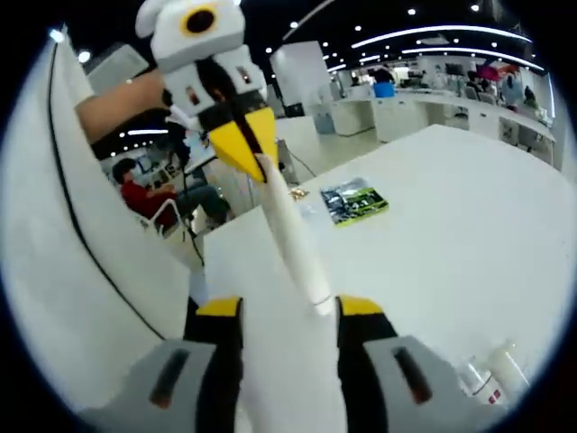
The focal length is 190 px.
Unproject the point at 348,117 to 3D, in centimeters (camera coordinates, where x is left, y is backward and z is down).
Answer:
(-112.5, -318.0, -187.0)

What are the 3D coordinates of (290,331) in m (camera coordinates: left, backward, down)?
(-0.001, -0.209, 0.150)

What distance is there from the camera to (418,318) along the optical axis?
0.525 ft

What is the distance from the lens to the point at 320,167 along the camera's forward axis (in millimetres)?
2147

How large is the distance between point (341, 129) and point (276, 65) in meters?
2.650

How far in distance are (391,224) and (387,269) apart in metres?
0.100

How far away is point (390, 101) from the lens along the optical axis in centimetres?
203.1

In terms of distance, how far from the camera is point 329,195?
447 mm

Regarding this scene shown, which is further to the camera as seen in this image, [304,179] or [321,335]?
[304,179]

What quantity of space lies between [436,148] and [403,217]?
1.393 feet

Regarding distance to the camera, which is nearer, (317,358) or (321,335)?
(317,358)

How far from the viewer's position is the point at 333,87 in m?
3.146

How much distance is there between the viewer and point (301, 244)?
0.137 metres

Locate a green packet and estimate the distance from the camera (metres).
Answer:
[353, 200], 0.398 metres

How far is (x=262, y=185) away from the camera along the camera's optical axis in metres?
0.129

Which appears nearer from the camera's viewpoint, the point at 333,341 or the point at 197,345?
the point at 197,345

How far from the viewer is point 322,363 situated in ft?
0.533

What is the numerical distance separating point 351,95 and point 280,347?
3.774 m
